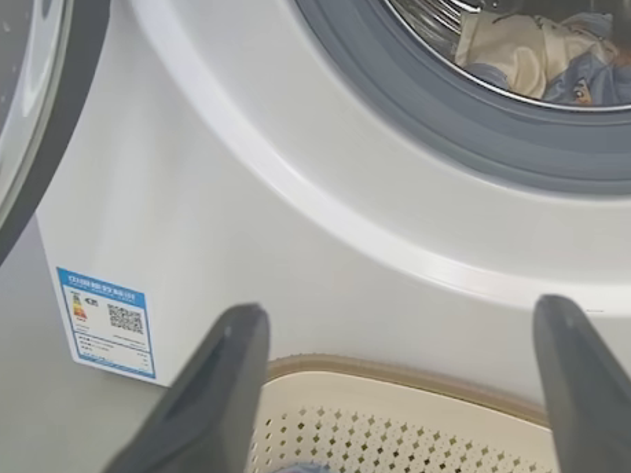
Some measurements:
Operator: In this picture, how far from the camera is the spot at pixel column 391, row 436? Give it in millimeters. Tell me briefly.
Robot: 468 mm or so.
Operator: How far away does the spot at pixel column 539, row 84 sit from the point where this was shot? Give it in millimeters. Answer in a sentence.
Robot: I'd estimate 446 mm.
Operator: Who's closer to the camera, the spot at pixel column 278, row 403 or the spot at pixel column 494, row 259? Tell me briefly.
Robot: The spot at pixel column 494, row 259, I think.
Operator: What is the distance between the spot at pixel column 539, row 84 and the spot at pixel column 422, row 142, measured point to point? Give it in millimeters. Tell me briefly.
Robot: Around 148 mm, point to point.
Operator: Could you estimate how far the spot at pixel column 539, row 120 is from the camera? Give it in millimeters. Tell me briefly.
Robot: Around 353 mm.
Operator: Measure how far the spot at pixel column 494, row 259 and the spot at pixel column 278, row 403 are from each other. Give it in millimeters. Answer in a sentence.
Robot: It comes to 173 mm.
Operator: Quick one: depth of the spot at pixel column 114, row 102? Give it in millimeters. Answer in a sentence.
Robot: That's 369 mm.
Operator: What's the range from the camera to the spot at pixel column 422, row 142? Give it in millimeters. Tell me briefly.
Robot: About 352 mm from the camera.
